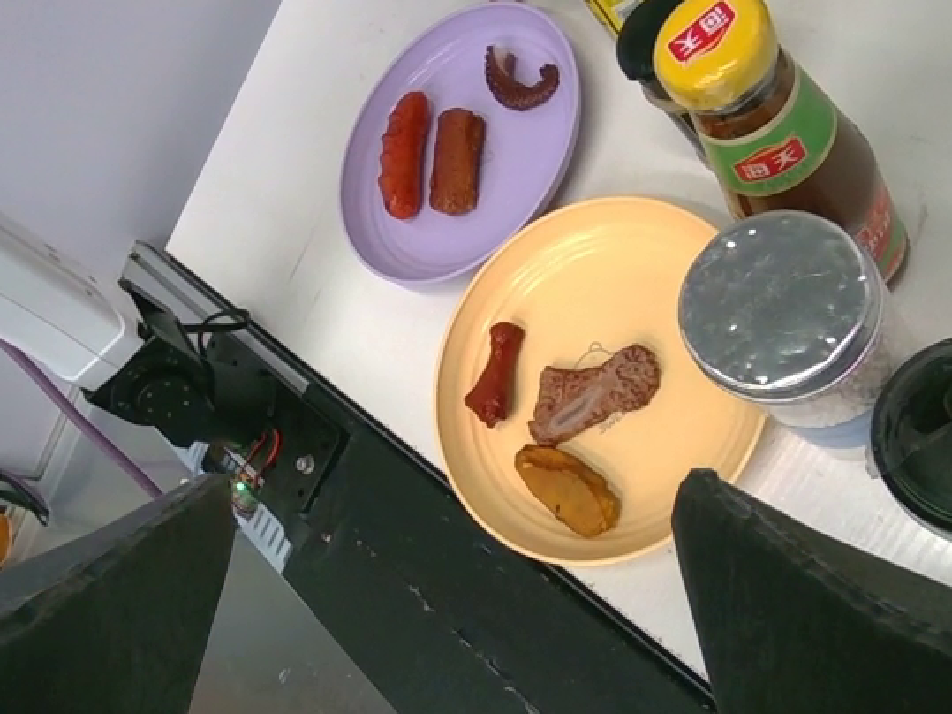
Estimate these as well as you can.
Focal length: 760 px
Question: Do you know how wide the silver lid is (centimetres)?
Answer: 5.6

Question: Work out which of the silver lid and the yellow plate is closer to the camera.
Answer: silver lid

